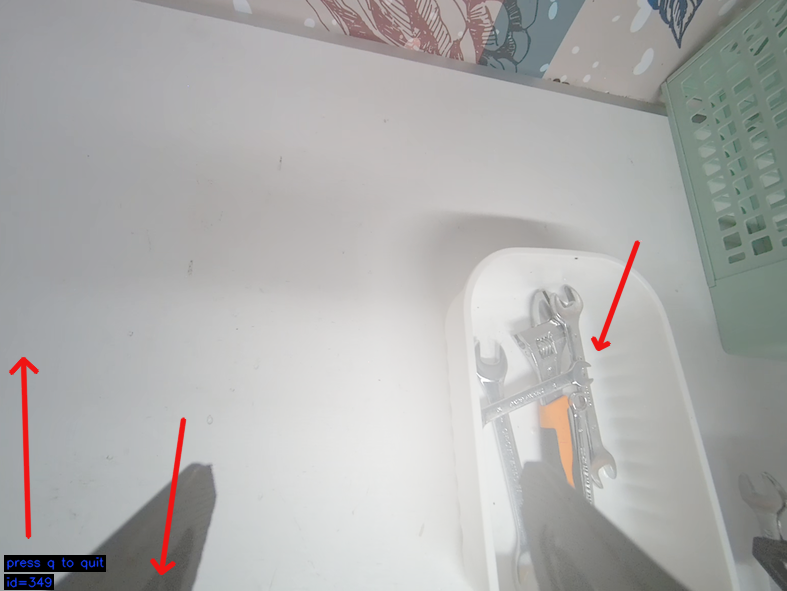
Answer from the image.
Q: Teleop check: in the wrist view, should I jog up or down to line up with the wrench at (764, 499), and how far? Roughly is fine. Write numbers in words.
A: down: twenty-one centimetres
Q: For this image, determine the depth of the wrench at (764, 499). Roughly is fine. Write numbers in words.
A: thirty centimetres
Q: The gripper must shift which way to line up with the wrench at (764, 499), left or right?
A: right
